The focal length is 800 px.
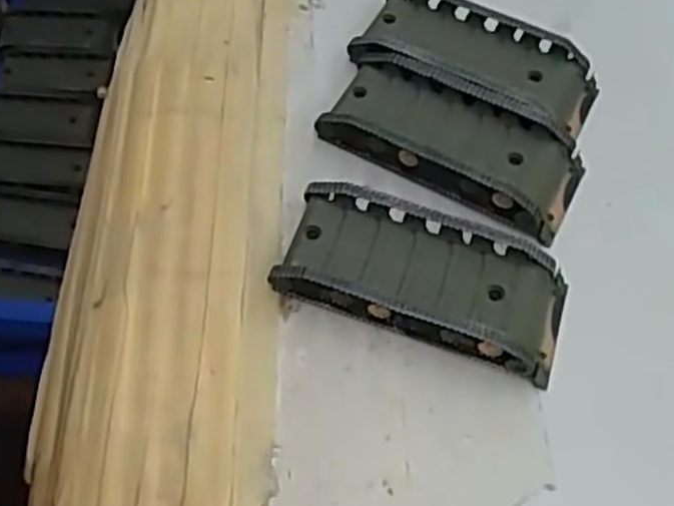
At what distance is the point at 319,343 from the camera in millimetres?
276

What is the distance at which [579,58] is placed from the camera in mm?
343

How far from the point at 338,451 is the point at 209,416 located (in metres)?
0.04

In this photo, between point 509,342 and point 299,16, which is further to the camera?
point 299,16

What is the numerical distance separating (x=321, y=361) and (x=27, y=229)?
339 millimetres

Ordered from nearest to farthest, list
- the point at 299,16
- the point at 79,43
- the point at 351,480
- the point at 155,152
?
1. the point at 351,480
2. the point at 155,152
3. the point at 299,16
4. the point at 79,43

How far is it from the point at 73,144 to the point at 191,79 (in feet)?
0.95

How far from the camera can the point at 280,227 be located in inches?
11.79

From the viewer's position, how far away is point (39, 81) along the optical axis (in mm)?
603

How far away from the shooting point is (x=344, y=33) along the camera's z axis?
350mm

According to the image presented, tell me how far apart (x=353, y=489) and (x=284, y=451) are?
0.02 meters

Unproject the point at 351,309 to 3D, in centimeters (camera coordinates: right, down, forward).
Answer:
(0.5, 1.9, 27.8)

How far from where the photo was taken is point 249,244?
0.29 meters

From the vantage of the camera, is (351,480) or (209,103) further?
(209,103)

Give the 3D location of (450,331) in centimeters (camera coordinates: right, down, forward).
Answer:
(3.6, 2.5, 26.7)

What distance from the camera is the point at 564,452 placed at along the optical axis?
0.27 meters

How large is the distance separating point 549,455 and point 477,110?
0.436 feet

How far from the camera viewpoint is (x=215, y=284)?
277 mm

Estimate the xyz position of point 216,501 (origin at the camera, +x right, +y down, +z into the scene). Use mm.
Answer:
(-36, 74, 242)

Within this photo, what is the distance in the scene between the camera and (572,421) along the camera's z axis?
0.27m

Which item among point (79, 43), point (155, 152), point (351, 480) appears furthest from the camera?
point (79, 43)

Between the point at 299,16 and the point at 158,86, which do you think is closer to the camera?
the point at 158,86

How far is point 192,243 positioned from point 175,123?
5.3cm
